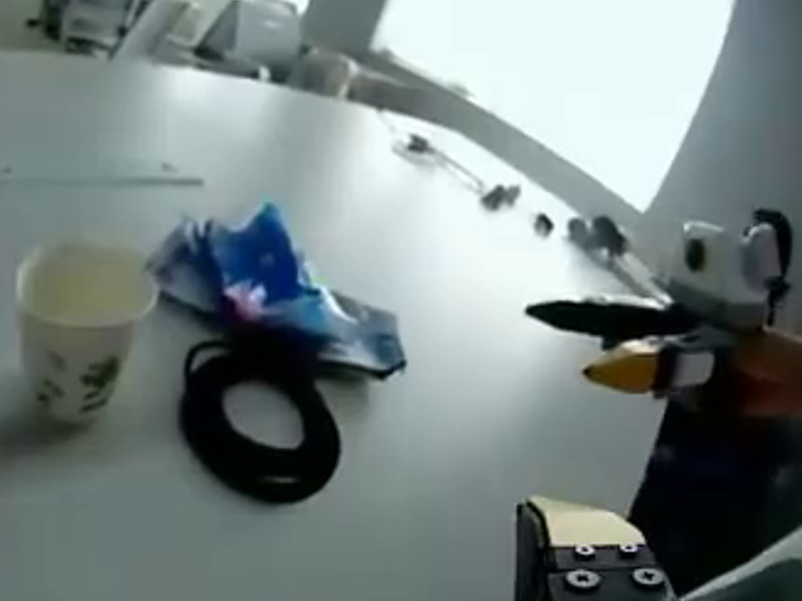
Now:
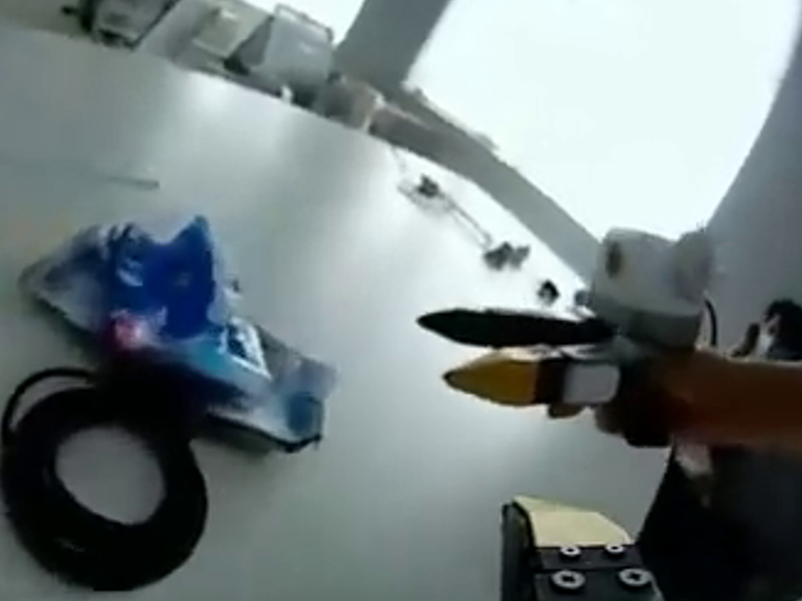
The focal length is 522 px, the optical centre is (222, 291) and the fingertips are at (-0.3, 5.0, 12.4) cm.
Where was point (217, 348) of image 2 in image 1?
[319, 306]
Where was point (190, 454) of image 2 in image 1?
[316, 391]
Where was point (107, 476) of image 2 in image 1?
[261, 417]
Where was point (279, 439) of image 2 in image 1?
[372, 369]
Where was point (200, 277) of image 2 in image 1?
[281, 253]
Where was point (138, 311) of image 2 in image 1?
[243, 288]
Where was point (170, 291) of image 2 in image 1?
[261, 269]
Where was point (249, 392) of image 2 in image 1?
[342, 338]
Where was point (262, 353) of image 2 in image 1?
[338, 307]
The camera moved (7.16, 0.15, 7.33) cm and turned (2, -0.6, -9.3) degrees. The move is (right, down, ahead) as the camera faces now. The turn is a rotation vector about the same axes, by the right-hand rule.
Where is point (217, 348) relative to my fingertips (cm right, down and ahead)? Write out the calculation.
Match in image 1: (319, 306)
Lens distortion: small
Without the rotation = (319, 306) rotated by (-2, 0.6, 9.3) degrees = (320, 340)
Shift in x = 320 − 217 = 103 px
Pixels from centre = 320 − 222 = 98 px
Depth = (focal length × move right − pixels from centre × move ahead) ÷ shift = (522 × 7.16 − 98 × 7.33) ÷ 103 = (3737.52 − 718.34) ÷ 103 = 3019.18 ÷ 103 = 29.3 cm
Right of the camera = (x − centre x) × depth ÷ focal length = (217 − 222) × 29.3 ÷ 522 = -0.3 cm
Down from the camera = (y − centre y) × depth ÷ focal length = (348 − 291) × 29.3 ÷ 522 = 3.2 cm
From the fingertips = (right, down, depth) − fingertips = (-0.3, 3.2, 29.3) − (-0.3, 5.0, 12.4) = (0.0, -1.8, 16.9) cm
Between the fingers? no
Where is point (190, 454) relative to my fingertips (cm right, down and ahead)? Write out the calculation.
Match in image 1: (316, 391)
Lens distortion: small
Without the rotation = (316, 391) rotated by (-2, 0.6, 9.3) degrees = (303, 425)
Shift in x = 303 − 190 = 113 px
Pixels from centre = 303 − 222 = 81 px
Depth = (focal length × move right − pixels from centre × move ahead) ÷ shift = (522 × 7.16 − 81 × 7.33) ÷ 113 = (3737.52 − 593.73) ÷ 113 = 3143.79 ÷ 113 = 27.8 cm
Right of the camera ≈ -1.8 cm
Down from the camera ≈ 9.0 cm
From the fingertips = (right, down, depth) − fingertips = (-1.8, 9.0, 27.8) − (-0.3, 5.0, 12.4) = (-1.5, 4.0, 15.4) cm
Between the fingers? no
